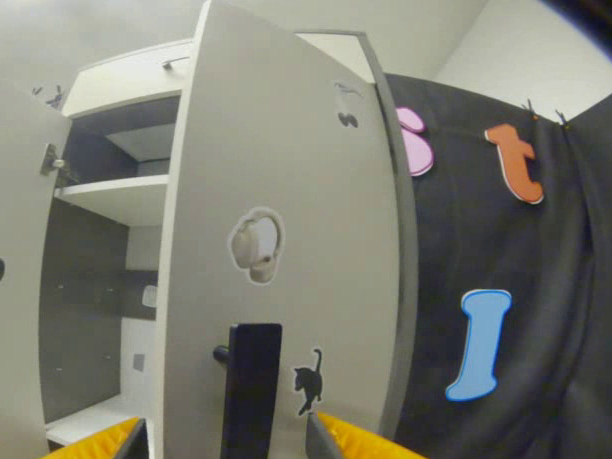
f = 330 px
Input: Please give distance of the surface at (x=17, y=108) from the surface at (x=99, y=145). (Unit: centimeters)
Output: About 21.9 centimeters
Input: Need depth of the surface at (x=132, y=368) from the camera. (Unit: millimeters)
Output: About 569 millimeters
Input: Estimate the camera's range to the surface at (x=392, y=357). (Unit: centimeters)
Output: About 30.5 centimeters
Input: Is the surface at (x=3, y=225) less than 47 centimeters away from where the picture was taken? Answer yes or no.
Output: Yes
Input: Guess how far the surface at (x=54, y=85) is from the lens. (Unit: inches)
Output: About 24.1 inches
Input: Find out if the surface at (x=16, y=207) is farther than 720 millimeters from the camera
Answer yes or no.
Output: No
